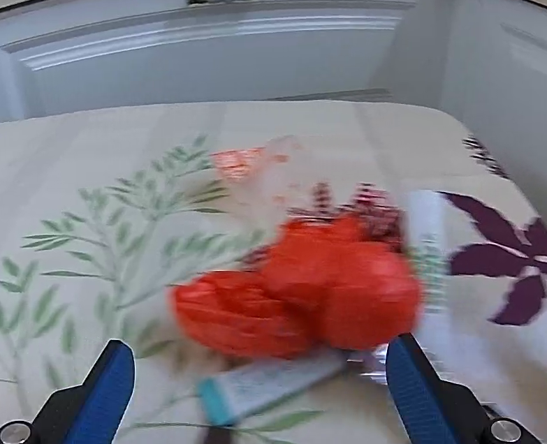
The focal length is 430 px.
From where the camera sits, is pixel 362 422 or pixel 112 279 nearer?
pixel 362 422

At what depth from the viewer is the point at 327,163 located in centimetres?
31.7

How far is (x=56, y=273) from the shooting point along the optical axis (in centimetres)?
22.1

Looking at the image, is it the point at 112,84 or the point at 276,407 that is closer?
the point at 276,407

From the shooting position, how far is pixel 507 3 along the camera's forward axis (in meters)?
0.557

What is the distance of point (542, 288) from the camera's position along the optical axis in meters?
0.211

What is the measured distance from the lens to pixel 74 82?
0.563m

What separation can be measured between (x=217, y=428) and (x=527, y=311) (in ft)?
0.550

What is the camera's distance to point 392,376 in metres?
0.111

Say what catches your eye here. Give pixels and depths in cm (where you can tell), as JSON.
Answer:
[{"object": "small teal-ended packet", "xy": [267, 387], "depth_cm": 16.8}, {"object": "clear printed wrapper", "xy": [260, 170]}, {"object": "orange plastic bag", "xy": [302, 292], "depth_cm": 15.3}]

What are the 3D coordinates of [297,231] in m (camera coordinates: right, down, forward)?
(0.010, 0.004, 0.177)

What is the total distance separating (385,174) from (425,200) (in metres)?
0.106

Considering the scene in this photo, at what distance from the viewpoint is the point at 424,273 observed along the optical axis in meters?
0.183

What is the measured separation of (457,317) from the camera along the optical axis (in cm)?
19.8

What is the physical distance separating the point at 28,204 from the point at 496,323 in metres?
0.312

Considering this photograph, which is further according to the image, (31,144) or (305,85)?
(305,85)

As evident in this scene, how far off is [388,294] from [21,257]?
0.214 metres

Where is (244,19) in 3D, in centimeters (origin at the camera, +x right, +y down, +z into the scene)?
(-4.1, -30.7, 59.6)
